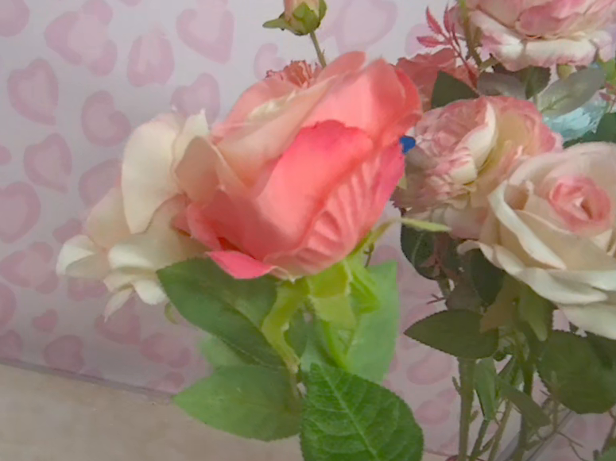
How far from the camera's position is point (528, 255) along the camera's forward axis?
0.901ft

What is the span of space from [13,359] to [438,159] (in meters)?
0.598

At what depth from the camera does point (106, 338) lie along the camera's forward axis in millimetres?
680

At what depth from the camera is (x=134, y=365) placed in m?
0.710

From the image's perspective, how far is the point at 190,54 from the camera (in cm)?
60.1

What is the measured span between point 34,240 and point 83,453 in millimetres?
251

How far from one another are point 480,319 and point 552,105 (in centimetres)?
11.2

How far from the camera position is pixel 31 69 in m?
0.540

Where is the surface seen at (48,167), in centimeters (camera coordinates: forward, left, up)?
(58.0, 29.9, 7.2)

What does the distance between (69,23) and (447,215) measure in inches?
17.23

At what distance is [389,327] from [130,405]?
0.539m

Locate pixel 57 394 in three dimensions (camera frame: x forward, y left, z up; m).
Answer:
(0.606, 0.313, -0.193)

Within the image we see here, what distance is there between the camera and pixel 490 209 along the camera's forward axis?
284mm

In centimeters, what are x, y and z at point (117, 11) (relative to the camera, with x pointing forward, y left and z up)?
(55.7, 20.1, 21.6)

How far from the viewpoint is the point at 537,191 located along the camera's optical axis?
0.282 meters

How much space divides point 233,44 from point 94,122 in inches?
6.81

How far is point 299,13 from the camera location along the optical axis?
0.380 metres

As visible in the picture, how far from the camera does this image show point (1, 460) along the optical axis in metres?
0.481
